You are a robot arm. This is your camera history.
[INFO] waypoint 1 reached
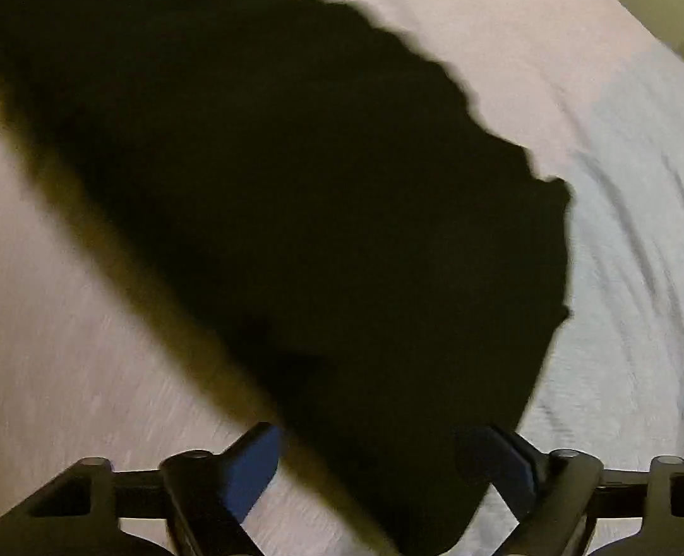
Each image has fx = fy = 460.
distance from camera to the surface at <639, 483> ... 2.9 inches
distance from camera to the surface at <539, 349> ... 12.5 inches
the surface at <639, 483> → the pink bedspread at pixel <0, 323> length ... 11.4 inches
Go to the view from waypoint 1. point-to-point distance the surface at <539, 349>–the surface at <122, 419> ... 10.9 inches
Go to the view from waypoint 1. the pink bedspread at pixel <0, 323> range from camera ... 8.4 inches
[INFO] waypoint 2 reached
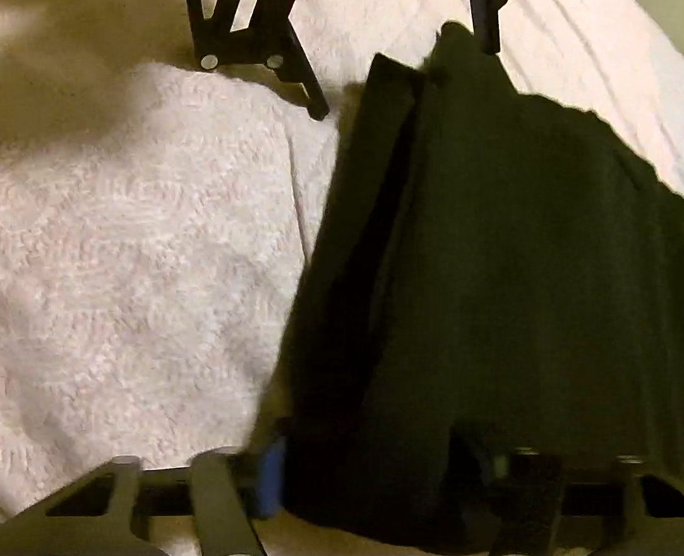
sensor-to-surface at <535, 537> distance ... 2.4 inches
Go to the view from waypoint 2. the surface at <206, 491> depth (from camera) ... 3.0 inches
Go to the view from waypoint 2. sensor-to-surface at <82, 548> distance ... 2.1 inches
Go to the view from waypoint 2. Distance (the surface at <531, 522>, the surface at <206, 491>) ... 2.2 inches
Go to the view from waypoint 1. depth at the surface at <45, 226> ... 9.7 inches
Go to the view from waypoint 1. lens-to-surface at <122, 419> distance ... 8.4 inches
